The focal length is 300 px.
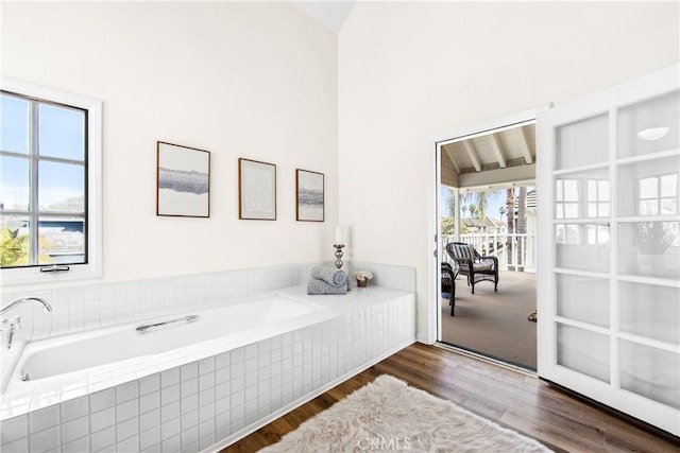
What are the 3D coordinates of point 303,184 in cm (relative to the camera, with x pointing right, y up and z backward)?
(-38, 45, -316)

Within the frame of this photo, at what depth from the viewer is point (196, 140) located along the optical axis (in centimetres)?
240

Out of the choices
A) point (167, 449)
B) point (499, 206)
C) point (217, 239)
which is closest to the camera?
point (167, 449)

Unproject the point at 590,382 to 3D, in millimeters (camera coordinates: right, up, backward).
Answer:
(1500, -936, -1808)

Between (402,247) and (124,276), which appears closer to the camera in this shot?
(124,276)

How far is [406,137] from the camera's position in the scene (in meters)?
2.91

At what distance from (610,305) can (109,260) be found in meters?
3.10

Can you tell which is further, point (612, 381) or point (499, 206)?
point (499, 206)

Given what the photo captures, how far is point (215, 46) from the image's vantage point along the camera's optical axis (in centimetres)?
252

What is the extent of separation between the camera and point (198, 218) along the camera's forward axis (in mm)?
2400

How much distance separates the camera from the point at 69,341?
5.49 ft

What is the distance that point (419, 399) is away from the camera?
1844mm

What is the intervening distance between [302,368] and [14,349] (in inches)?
57.2

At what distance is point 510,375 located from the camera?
7.13 ft

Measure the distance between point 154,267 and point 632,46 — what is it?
3.35 metres

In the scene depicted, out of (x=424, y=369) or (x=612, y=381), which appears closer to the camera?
(x=612, y=381)

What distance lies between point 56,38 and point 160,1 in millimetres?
763

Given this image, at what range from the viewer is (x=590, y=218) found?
1.82 meters

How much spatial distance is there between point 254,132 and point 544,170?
233 centimetres

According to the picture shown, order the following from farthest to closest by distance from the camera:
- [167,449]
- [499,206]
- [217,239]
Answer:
[499,206]
[217,239]
[167,449]

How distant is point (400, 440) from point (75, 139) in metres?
2.61

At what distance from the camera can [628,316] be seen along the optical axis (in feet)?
5.51

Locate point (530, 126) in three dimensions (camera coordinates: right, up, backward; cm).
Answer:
(335, 175, -529)
